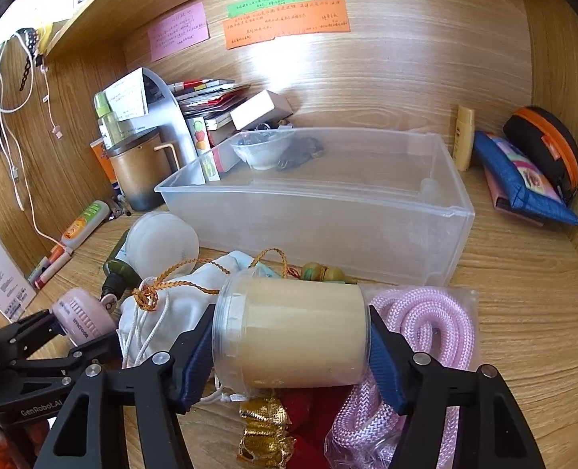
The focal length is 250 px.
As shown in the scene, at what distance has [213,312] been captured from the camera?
98 mm

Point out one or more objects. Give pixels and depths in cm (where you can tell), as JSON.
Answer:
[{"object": "cream-filled clear jar", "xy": [294, 334]}, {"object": "clear plastic bin", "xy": [333, 218]}, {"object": "white drawstring pouch", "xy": [173, 314], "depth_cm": 12.3}, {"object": "desk", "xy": [533, 303]}]

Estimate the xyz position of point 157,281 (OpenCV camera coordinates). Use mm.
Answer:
(-78, 27, 129)

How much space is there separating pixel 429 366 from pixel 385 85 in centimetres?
38.9

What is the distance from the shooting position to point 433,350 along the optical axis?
118 millimetres

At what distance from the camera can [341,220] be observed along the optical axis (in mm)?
155

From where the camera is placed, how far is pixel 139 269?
178mm

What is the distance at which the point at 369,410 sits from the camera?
91mm

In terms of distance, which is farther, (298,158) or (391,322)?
(298,158)

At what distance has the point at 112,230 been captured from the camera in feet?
1.056

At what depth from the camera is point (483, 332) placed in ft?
0.410

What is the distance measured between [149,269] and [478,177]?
1.441ft

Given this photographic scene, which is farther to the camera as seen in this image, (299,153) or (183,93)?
(183,93)

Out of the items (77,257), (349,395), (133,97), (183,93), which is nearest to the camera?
(349,395)

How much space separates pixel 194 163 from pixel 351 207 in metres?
0.190

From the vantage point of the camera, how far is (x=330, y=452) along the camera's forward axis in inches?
3.12

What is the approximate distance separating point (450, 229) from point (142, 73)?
364 mm

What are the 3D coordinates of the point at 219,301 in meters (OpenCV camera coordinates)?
(-0.029, 0.028, 0.098)
